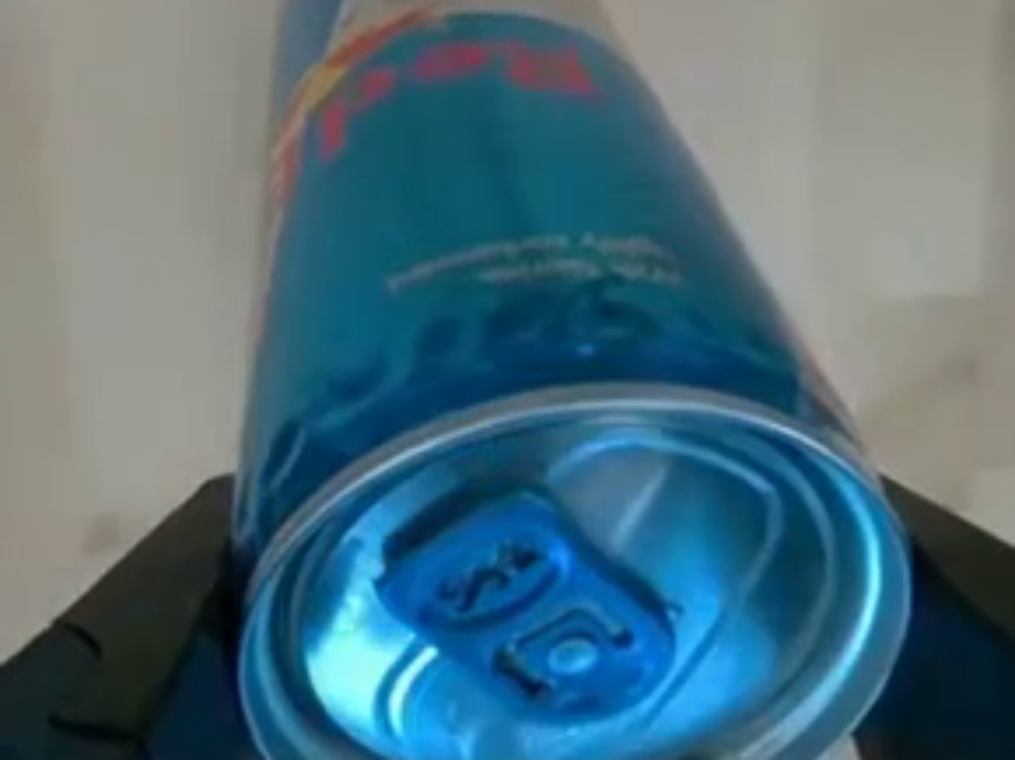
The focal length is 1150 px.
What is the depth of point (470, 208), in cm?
9.2
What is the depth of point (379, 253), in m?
0.092
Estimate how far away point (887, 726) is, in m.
0.089
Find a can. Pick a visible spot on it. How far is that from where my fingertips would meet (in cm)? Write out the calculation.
Where the fingertips would meet: at (548, 549), depth ≈ 10.9 cm
Can: at (572, 548), depth ≈ 7.9 cm
Forward = object depth − fingertip depth = 7.9 − 10.9 = -3.0 cm
Right of the fingertips ≈ -0.1 cm
Down from the fingertips ≈ -0.5 cm
Straight-line distance = √(forward² + right² + down²) = √((-3.0)² + (-0.1)² + (-0.5)²) = 3.0 cm
